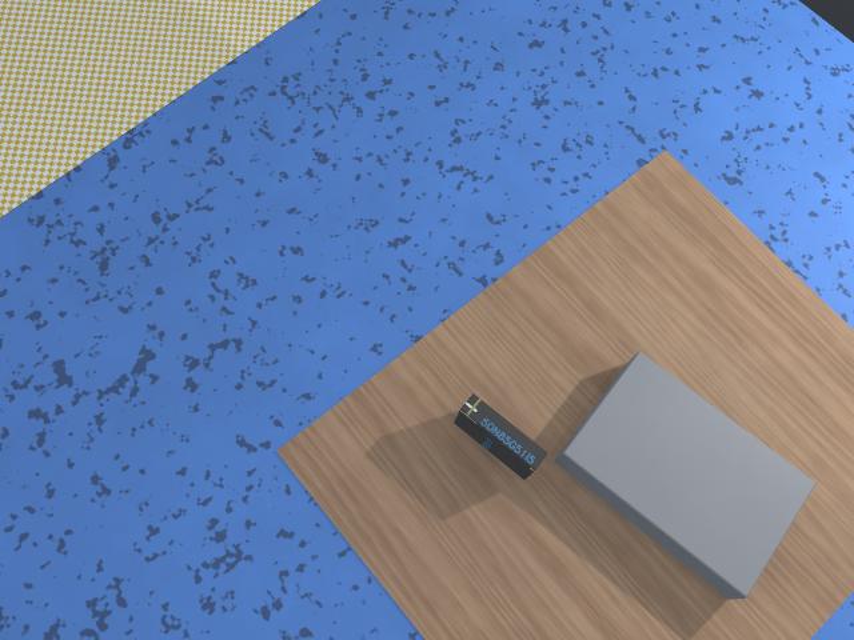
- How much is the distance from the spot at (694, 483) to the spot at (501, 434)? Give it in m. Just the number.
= 0.117
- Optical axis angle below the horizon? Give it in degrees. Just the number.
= 69
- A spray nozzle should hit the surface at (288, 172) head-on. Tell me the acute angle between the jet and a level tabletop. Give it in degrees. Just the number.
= 90
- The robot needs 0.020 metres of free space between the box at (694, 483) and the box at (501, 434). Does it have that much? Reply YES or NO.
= NO.
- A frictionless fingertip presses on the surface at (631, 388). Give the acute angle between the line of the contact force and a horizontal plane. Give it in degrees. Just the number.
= 90
